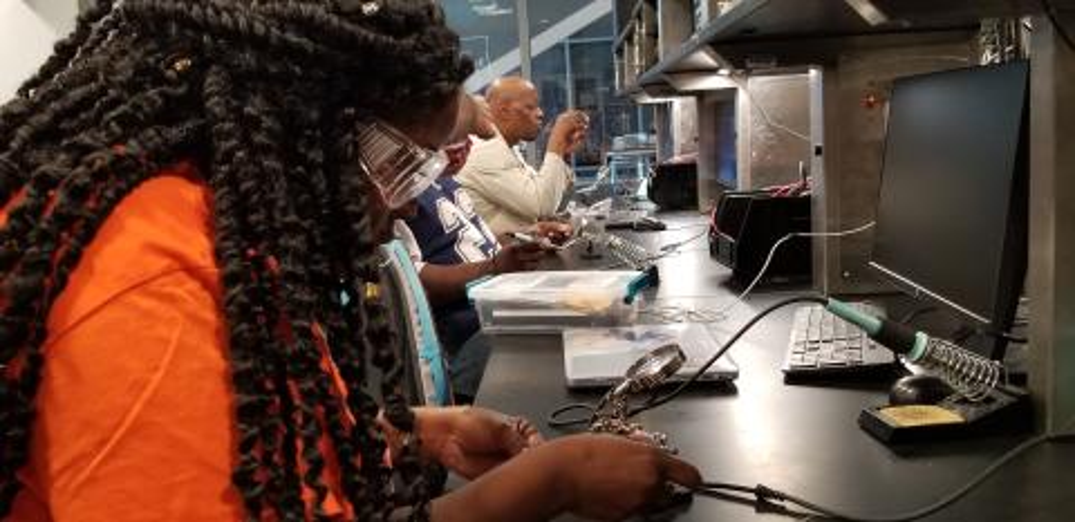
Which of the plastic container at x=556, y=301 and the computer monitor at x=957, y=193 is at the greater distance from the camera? the plastic container
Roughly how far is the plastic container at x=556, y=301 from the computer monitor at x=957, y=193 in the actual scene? approx. 717 mm
